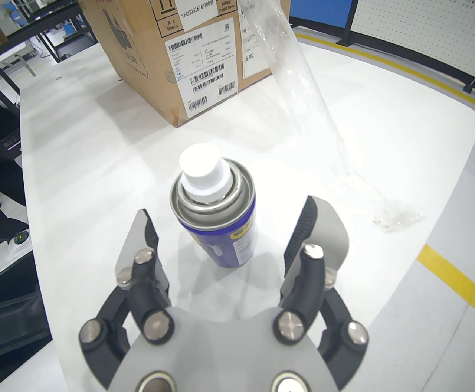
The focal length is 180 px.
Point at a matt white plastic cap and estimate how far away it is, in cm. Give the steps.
Position in the image: (202, 166)
Edge pixels: (197, 143), (212, 202)
Span in the image = sqrt((212 - 197)^2 + (202 - 143)^2) = 61 px
Actual span ≈ 2.8 cm
Distance from the camera = focal length * actual span / span in the image = 180 * 2.8 / 61 = 8.3 cm
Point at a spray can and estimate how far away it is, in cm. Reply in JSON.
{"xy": [216, 215], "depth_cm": 9.3}
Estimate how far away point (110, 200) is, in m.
0.22
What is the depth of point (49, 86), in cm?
44.3
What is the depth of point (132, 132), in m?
0.28
